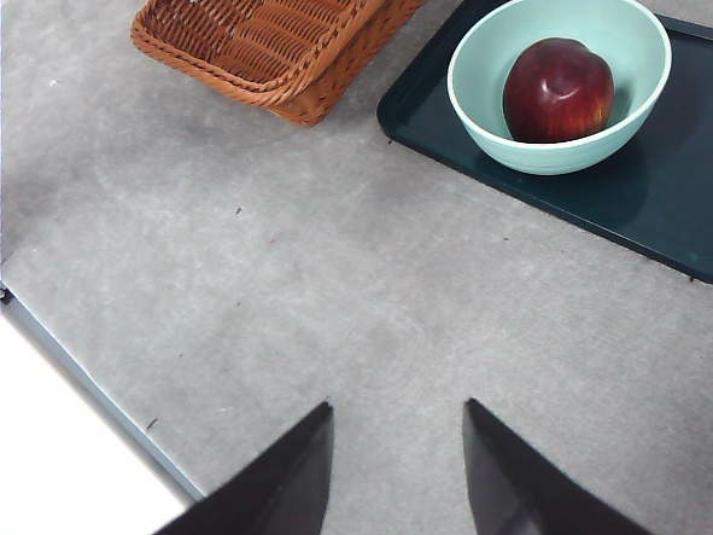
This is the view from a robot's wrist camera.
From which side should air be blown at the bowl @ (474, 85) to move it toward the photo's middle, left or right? right
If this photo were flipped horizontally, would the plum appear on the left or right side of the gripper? left
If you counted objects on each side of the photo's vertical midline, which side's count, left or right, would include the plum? right
